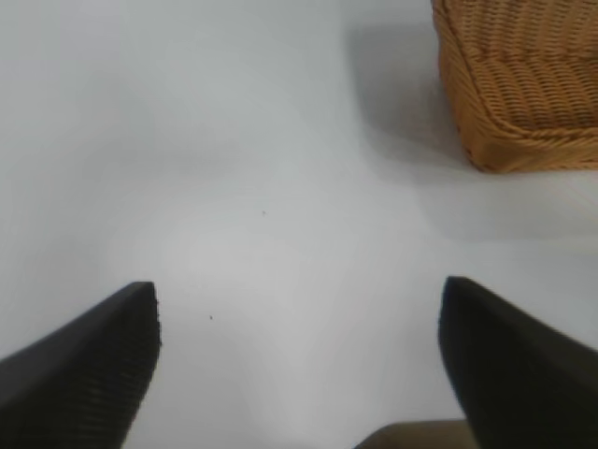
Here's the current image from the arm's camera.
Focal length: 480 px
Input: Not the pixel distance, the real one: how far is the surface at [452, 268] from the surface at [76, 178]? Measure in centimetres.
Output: 31.3 centimeters.
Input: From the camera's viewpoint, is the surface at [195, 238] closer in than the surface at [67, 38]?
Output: Yes.
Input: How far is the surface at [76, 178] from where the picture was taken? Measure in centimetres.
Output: 40.1 centimeters.
